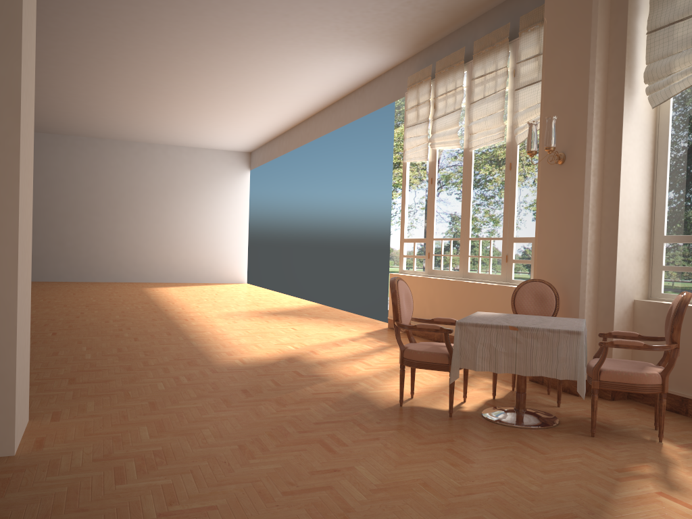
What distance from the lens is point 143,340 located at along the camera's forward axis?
6.94 meters

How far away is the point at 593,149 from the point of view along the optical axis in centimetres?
479

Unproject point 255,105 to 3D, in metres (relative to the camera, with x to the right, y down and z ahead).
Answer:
(-1.85, -3.28, 12.21)

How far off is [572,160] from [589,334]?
143 centimetres

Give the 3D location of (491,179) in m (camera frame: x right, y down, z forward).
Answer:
(1.65, -0.99, 6.81)

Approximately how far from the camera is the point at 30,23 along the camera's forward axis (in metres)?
3.38

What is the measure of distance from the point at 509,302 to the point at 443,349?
7.19 ft

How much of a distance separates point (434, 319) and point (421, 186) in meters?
4.01

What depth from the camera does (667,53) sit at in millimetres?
4461

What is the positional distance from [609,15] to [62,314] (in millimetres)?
8199

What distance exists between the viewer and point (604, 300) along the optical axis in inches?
189

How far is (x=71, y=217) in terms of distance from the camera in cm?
1647

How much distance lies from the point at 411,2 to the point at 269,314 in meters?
5.36

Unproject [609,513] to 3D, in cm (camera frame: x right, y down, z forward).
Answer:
(116, 108, 263)

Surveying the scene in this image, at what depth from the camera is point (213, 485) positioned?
2797 mm

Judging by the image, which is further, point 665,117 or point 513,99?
point 513,99

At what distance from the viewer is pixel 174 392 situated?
4538mm

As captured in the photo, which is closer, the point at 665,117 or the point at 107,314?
the point at 665,117

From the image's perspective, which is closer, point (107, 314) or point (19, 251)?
point (19, 251)

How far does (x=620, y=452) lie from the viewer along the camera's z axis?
3469 millimetres

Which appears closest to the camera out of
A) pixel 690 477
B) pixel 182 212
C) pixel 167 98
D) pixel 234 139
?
pixel 690 477

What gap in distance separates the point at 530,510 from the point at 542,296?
255 centimetres

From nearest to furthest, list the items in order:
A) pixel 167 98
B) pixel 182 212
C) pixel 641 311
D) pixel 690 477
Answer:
1. pixel 690 477
2. pixel 641 311
3. pixel 167 98
4. pixel 182 212
